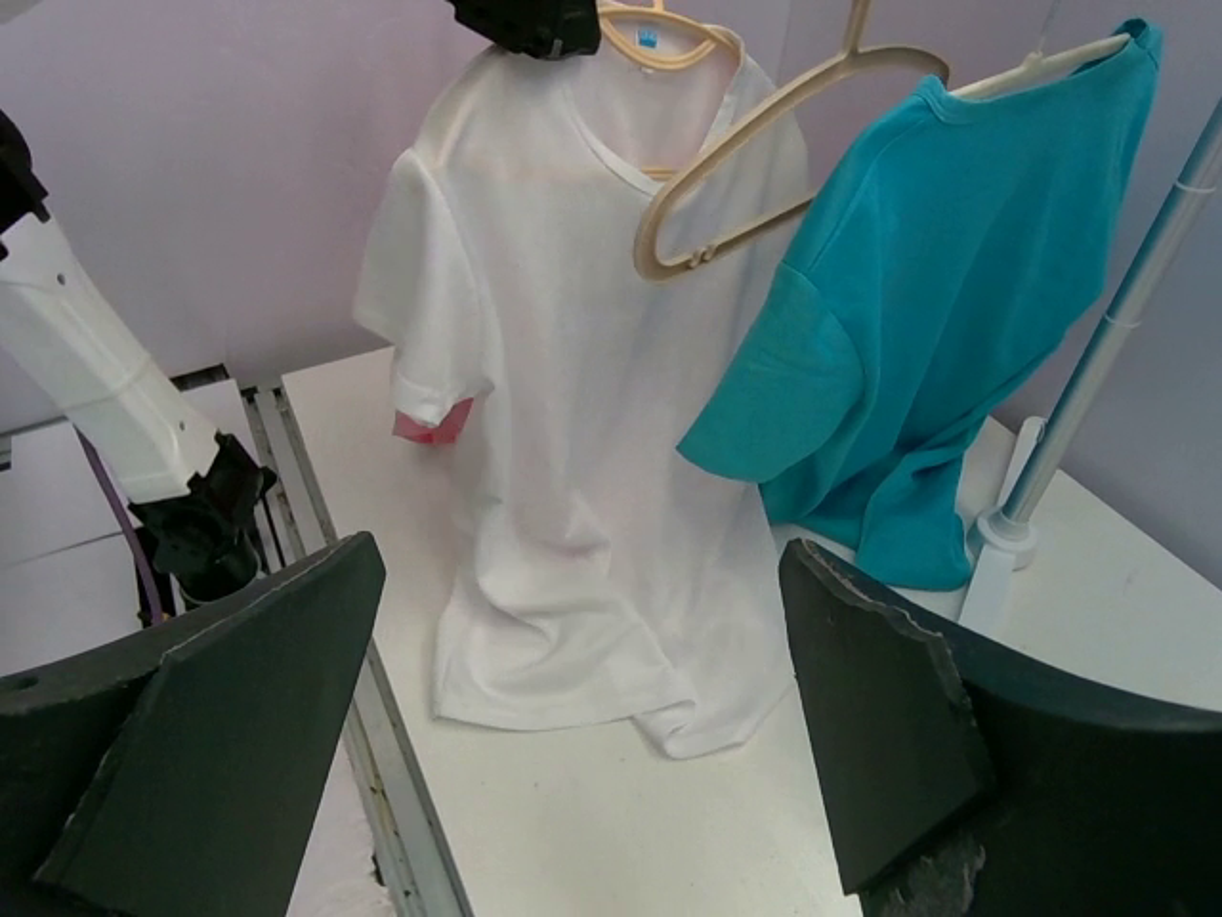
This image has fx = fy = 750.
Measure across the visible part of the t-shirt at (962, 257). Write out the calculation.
Actual size ≈ 39.7 cm
Opposite edges: (813, 529), (1060, 81)
Apparent size = sqrt((1060 - 813)^2 + (529 - 81)^2) = 512 px
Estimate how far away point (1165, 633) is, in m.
0.643
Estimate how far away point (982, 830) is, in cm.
7.3
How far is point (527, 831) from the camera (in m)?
0.513
